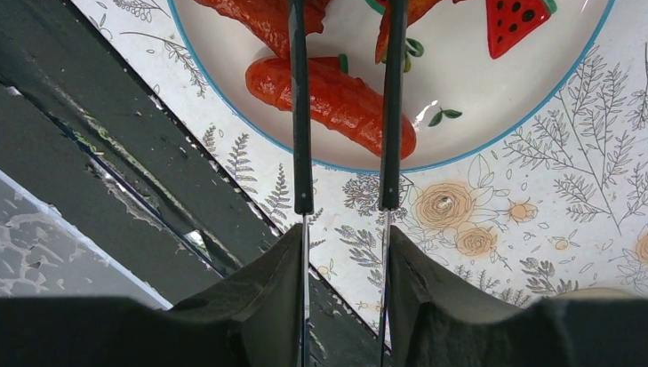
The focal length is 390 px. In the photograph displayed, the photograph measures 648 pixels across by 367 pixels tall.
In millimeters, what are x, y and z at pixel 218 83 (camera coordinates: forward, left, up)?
(198, 53, 51)

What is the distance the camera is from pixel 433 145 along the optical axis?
8.55 inches

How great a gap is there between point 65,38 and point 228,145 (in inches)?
3.97

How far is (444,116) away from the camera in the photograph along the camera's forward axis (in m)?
0.213

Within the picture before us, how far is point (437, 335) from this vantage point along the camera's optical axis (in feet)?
0.185

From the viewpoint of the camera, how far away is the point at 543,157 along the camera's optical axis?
0.234 metres

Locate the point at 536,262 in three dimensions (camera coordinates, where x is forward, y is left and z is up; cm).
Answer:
(28.1, -16.2, -6.0)

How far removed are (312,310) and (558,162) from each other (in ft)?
0.711

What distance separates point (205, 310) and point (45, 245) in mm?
296

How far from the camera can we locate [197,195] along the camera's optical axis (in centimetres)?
26.5

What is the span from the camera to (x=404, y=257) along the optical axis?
103 mm

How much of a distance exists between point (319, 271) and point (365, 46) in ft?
0.568

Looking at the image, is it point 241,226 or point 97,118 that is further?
point 241,226

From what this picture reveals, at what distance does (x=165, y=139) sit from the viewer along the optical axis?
9.59 inches

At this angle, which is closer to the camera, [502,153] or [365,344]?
[502,153]

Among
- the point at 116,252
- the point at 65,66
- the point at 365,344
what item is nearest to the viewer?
the point at 65,66

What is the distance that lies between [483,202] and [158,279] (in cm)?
25.0

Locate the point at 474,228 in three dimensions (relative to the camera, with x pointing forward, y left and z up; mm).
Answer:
(267, -107, -32)

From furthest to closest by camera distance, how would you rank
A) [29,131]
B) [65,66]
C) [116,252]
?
[116,252], [29,131], [65,66]

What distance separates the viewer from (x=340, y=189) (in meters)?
0.256

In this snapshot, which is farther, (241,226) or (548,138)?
(241,226)

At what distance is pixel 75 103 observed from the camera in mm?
235

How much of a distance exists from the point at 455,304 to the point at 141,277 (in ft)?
0.965
